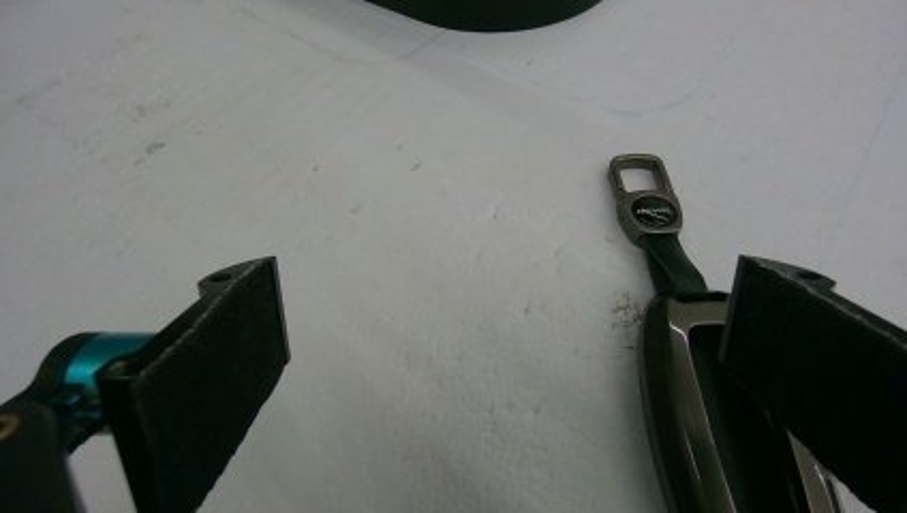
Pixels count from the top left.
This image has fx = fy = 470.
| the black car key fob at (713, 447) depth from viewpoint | 4.5 inches. |
